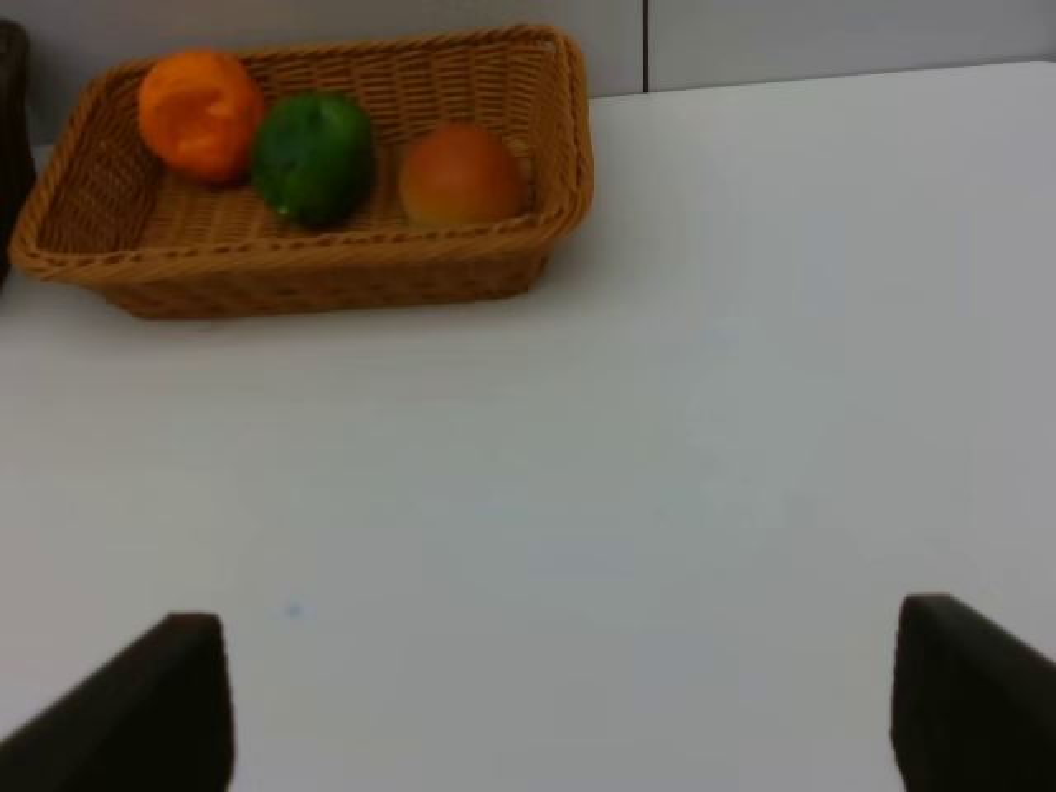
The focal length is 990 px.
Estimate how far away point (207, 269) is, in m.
0.478
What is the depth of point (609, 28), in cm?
60.3
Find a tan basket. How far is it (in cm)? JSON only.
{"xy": [299, 271], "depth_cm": 48.3}
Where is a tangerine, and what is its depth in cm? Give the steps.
Position in the image: (200, 111)
Edges: (179, 170), (216, 54)
Apparent span = √((216 - 179)² + (170 - 54)²) = 122 px
Actual span ≈ 6.9 cm
Distance from the camera = focal length × actual span / apparent span = 990 × 6.9 / 122 = 56.0 cm
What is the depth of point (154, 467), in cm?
48.5
